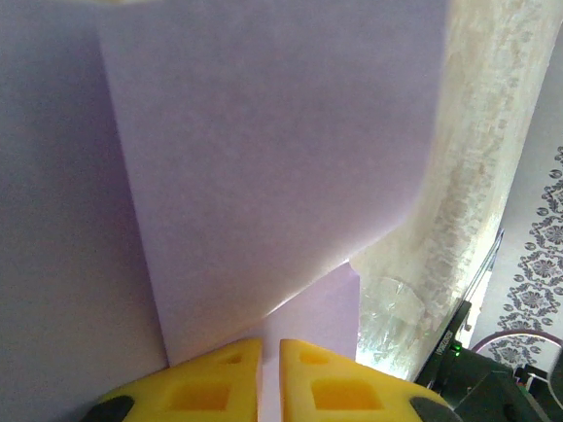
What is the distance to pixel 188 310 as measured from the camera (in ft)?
0.24

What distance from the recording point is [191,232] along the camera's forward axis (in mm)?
70

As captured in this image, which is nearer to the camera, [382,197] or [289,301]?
[289,301]

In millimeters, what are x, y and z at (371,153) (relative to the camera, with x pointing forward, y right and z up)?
(125, 29, 19)

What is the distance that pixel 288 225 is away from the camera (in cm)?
9.6

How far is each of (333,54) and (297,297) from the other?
6.5 centimetres

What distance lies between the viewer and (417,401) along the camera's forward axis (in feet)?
0.21

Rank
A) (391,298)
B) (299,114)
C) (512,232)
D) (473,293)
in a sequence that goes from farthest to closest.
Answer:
(512,232), (473,293), (391,298), (299,114)

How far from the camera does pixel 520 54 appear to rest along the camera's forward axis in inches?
11.69

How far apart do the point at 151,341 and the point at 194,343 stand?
1.3 centimetres

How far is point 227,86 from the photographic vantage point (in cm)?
6.8

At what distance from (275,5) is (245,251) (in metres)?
0.05

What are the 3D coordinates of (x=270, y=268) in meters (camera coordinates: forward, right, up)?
(0.095, -0.003, -0.014)

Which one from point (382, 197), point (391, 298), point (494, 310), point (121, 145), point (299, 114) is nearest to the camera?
point (121, 145)

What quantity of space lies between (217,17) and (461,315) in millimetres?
463

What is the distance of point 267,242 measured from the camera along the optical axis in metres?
0.09

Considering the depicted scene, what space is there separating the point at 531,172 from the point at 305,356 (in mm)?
622

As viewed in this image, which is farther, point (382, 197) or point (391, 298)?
point (391, 298)

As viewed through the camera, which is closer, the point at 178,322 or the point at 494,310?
the point at 178,322

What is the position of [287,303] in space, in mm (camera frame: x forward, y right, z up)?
(105, 2, -26)

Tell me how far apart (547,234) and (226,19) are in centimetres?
67.5

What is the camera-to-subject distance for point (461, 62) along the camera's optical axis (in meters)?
0.18

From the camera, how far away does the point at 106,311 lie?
2.33 inches
